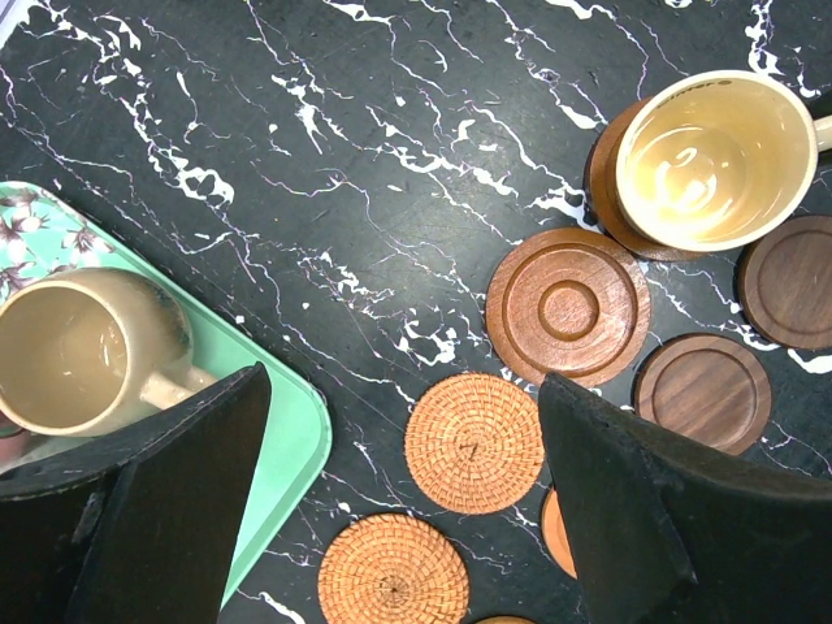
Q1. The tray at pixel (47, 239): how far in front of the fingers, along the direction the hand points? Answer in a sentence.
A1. Depth-wise, along the approach, the tray lies in front of the fingers by 0.191 m.

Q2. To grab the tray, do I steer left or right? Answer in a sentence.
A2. Relative to the end effector, the tray falls on the left.

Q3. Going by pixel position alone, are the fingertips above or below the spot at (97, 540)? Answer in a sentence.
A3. In the shot, the fingertips are above the spot at (97, 540).

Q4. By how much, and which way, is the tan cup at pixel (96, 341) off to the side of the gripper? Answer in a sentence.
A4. Measured sideways from the fingers, the position of the tan cup at pixel (96, 341) is 0.210 m left.

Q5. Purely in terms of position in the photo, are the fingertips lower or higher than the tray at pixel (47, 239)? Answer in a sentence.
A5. In the photo, the fingertips appear lower than the tray at pixel (47, 239).

